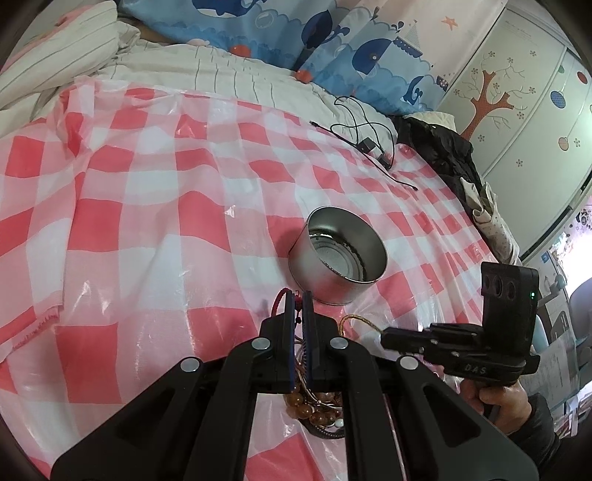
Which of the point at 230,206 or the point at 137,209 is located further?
the point at 230,206

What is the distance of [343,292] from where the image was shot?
0.211 meters

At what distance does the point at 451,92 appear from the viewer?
1135 mm

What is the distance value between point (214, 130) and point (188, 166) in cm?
13.4

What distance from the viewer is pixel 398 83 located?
0.835 m

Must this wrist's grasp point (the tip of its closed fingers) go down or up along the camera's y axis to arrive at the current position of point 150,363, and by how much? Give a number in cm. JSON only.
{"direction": "down", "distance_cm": 3.7}

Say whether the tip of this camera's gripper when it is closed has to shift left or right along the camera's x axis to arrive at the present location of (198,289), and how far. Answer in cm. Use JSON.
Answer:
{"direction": "left", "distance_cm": 6.8}

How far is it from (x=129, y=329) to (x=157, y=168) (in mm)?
182

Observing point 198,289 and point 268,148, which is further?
point 268,148

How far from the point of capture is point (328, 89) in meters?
0.761

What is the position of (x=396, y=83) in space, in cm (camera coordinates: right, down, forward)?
(49.8, -77.1, 83.6)

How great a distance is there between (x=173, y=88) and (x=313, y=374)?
479mm

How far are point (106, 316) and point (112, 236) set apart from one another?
0.203 ft

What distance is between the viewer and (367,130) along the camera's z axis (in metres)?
0.737

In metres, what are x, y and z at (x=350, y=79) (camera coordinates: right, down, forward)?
(0.230, -0.657, 0.735)

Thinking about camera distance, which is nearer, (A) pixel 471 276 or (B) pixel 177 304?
(B) pixel 177 304

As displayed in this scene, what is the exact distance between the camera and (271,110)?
1.399 ft

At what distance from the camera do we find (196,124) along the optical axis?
315mm

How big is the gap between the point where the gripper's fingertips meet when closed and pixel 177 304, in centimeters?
7.7

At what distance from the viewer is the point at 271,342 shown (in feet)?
0.265

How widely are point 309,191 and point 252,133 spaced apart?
0.509ft

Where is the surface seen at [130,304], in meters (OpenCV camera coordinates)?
(-0.104, 0.040, 0.114)

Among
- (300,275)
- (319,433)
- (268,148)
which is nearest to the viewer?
(319,433)

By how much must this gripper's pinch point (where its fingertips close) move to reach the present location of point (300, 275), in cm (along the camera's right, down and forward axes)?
(0.7, -0.1, 9.4)

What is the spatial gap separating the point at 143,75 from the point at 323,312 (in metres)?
0.634

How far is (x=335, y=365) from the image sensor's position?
0.240 feet

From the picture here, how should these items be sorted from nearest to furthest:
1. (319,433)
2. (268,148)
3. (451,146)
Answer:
(319,433) → (268,148) → (451,146)
